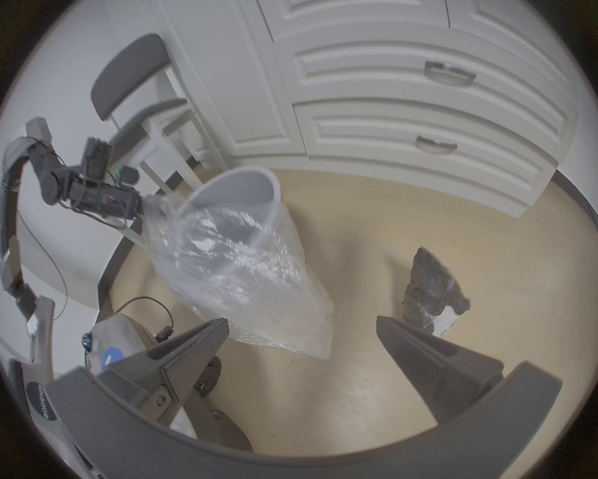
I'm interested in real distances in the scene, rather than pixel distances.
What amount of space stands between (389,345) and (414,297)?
0.185 meters

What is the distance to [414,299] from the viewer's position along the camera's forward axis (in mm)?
208

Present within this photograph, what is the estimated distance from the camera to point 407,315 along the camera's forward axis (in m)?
0.221

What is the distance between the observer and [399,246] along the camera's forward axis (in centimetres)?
36.5

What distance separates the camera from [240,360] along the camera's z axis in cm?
31.7

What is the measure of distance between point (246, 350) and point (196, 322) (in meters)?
0.190

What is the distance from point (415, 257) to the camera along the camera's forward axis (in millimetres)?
196

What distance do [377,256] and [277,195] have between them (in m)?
0.293

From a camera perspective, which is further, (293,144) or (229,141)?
(229,141)

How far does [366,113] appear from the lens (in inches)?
13.05

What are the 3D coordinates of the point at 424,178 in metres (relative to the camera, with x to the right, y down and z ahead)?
(0.385, -0.189, 0.403)

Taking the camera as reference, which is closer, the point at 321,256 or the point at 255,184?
the point at 255,184

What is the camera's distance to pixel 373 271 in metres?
0.354

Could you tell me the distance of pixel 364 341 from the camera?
0.926 feet

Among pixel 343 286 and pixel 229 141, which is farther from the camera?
pixel 229 141

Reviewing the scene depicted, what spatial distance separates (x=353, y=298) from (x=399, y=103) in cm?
46.5

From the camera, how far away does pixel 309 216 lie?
0.493m

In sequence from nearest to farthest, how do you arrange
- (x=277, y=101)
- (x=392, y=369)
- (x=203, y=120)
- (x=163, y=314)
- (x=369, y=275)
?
(x=392, y=369), (x=369, y=275), (x=277, y=101), (x=163, y=314), (x=203, y=120)

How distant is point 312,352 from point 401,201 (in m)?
0.466

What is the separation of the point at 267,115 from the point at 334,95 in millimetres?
242

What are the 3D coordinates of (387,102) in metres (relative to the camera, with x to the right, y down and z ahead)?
(0.210, -0.324, 0.280)

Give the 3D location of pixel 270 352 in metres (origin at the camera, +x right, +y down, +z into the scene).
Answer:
(-0.064, 0.251, 0.315)

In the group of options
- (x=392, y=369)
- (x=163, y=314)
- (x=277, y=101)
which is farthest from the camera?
(x=163, y=314)
